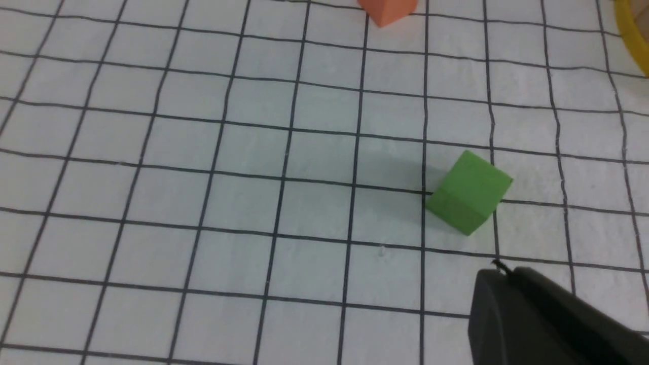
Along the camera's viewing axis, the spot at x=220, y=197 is 0.30 m out.
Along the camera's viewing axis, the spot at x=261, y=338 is 0.27 m out.
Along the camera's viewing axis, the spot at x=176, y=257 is 0.28 m out.
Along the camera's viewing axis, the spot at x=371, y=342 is 0.27 m out.
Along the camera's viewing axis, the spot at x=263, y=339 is 0.27 m out.
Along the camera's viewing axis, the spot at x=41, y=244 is 0.28 m out.
